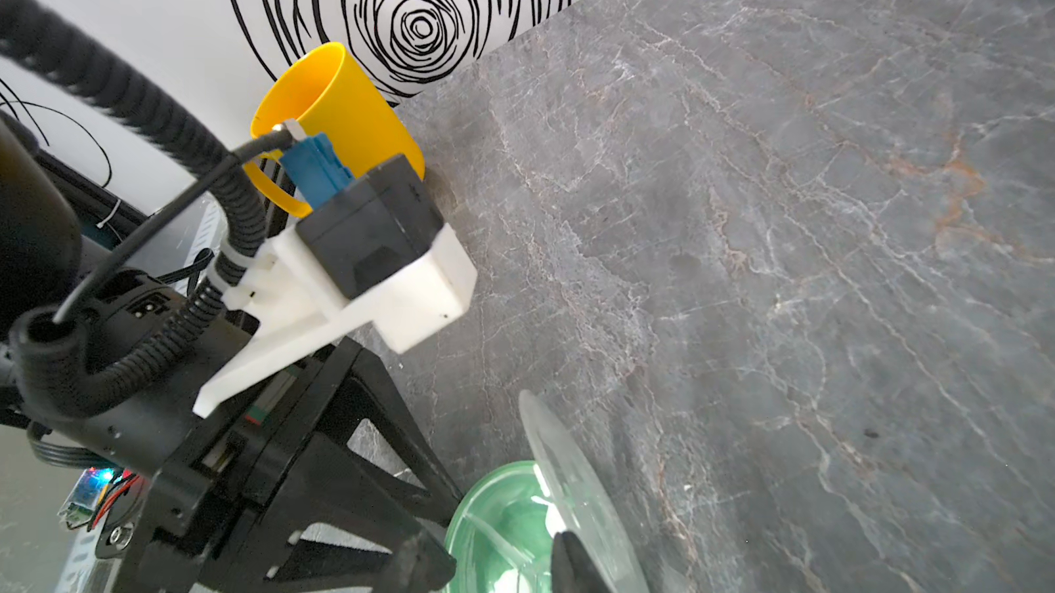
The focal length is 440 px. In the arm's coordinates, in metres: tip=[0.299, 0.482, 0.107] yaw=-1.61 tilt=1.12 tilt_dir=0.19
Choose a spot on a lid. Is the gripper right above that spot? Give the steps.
Lid: pixel (627, 587)
Going straight down, the gripper lands at: (596, 585)
Error right in the picture ≈ 0.013 m
Error up in the picture ≈ -0.001 m
Picture right, in the arm's axes = (cos(yaw), sin(yaw)) = (cos(-1.61), sin(-1.61)) = (-0.039, -0.999)
Picture up, in the arm's axes = (-sin(yaw), cos(yaw)) = (0.999, -0.039)
Move = error right × picture right + error up × picture up = 0.013 × (-0.039, -0.999) + (-0.001) × (0.999, -0.039) = (-0.002, -0.013) m
Target = tip + move = (0.299, 0.482) + (-0.002, -0.013) = (0.297, 0.469) m
Distance to move = √((-0.002)² + (-0.013)²) = 0.013 m
Lined up (within 0.02 m)? 0.013 < 0.02, so yes
